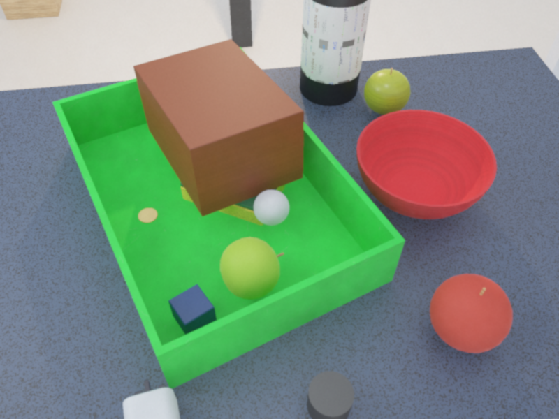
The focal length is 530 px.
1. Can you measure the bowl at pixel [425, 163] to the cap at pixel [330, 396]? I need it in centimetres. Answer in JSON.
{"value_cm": 34.8}
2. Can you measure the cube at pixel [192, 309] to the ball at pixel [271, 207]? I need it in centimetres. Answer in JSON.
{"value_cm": 13.6}
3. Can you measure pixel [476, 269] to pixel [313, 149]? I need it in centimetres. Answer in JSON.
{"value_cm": 23.1}
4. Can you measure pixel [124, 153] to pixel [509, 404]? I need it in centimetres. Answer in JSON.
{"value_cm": 53.8}
